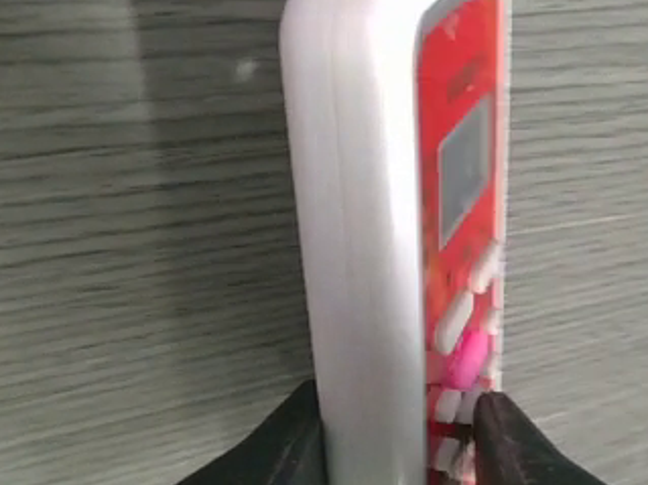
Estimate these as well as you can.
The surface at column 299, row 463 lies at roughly 107 mm from the camera.
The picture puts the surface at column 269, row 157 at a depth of 136 mm.
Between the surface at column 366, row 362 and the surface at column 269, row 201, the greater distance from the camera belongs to the surface at column 269, row 201.
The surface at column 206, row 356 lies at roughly 146 mm from the camera.
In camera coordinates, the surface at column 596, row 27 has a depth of 154 mm.
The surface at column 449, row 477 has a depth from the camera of 132 mm.
